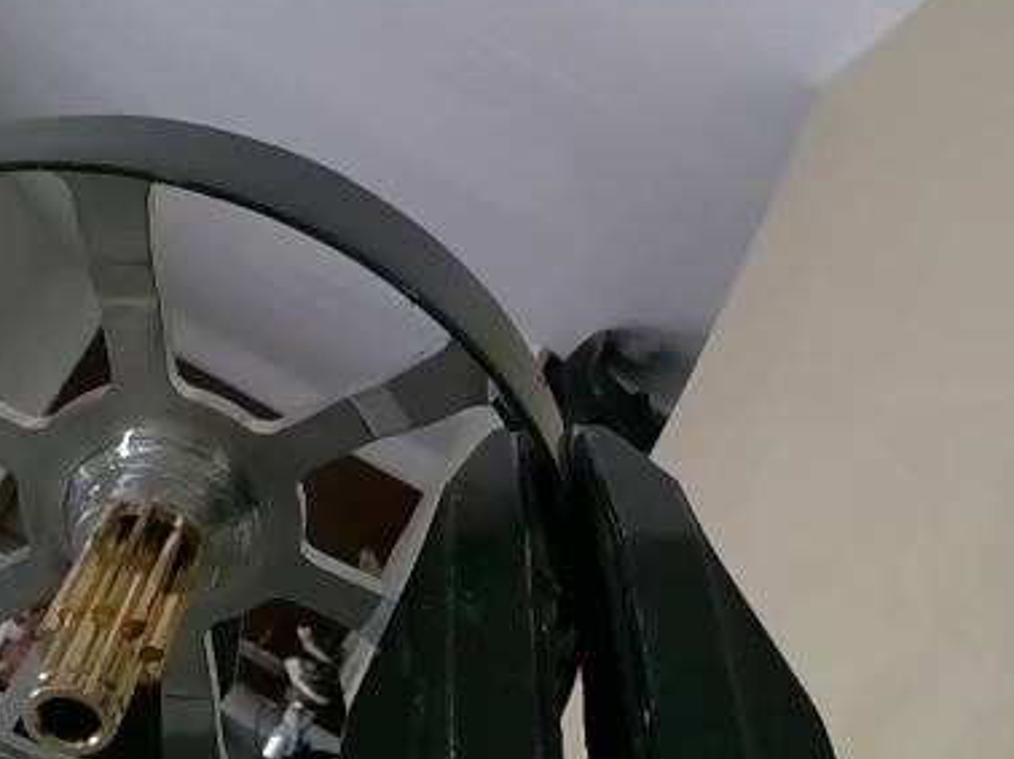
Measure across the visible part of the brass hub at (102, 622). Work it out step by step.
Real size ≈ 1.1 cm
Endpoints: (52, 602), (167, 648)
Apparent size = √((167 - 52)² + (648 - 602)²) = 124 px
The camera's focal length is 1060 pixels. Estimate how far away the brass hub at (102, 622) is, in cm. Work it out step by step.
Distance from the camera = focal length · real size / apparent size = 1060 · 1.1 / 124 = 9.4 cm
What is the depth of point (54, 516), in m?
0.111
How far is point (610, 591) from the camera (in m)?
0.075
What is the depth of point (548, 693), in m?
0.066
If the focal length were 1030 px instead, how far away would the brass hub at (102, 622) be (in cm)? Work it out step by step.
Distance from the camera = focal length · real size / apparent size = 1030 · 1.1 / 124 = 9.1 cm
